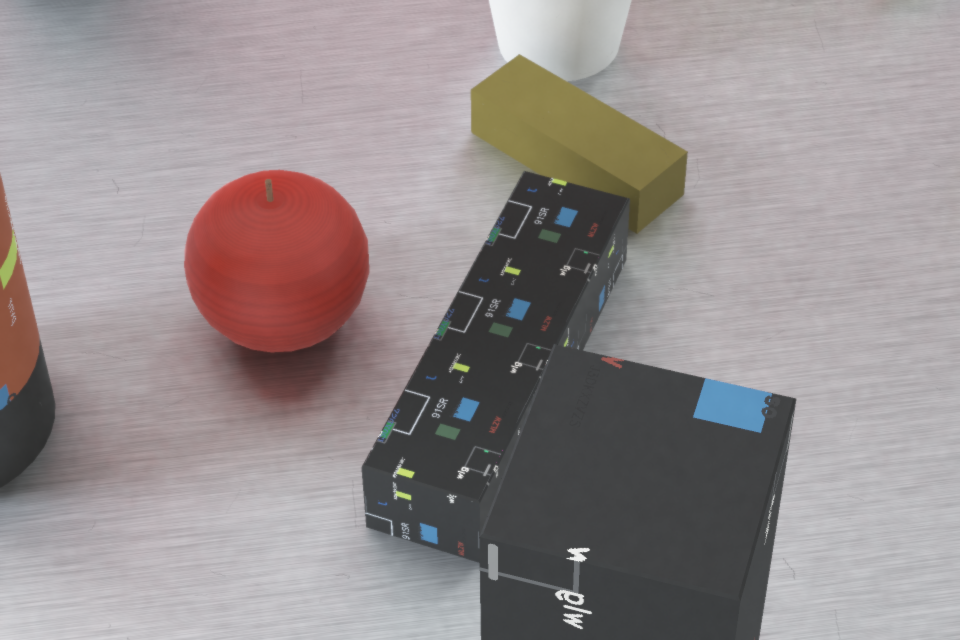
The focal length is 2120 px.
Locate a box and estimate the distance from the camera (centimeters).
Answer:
[493, 361], 81.7 centimeters

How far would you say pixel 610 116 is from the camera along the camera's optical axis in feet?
3.05

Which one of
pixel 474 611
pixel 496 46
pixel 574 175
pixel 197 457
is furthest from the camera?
pixel 496 46

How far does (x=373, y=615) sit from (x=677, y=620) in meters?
0.26

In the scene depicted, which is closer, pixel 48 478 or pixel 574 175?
pixel 48 478

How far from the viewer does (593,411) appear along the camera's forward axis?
573 millimetres

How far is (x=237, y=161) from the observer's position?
951mm

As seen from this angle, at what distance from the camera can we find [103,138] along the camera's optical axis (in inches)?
37.88

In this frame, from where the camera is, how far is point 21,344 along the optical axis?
0.80 m

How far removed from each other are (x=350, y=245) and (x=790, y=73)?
26.0 cm

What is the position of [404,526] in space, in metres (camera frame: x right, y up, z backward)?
(-0.029, -0.078, -0.801)

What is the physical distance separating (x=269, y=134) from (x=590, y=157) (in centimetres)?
15.2

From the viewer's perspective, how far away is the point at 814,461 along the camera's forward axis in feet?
2.73

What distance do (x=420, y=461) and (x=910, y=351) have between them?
220mm

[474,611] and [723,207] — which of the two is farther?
[723,207]

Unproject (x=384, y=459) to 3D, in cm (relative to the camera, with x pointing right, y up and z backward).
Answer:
(-3.5, -5.2, -78.5)

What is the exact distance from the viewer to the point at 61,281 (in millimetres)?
902

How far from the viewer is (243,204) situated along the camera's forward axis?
0.83 metres
